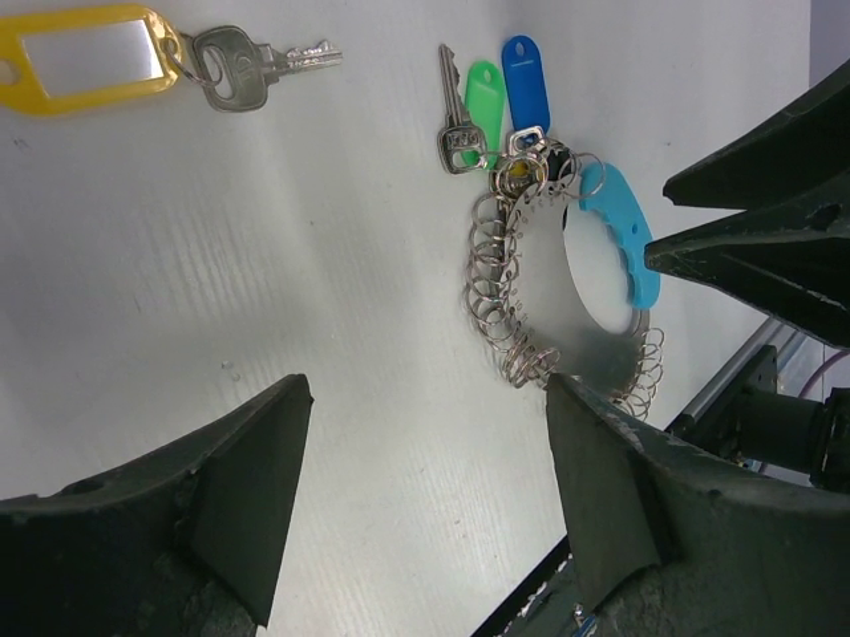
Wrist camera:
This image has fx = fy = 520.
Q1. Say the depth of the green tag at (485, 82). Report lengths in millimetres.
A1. 233

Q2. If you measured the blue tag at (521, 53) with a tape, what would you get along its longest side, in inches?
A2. 1.6

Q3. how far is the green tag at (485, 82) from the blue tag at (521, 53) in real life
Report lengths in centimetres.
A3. 3.0

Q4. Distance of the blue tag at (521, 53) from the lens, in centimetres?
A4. 24.5

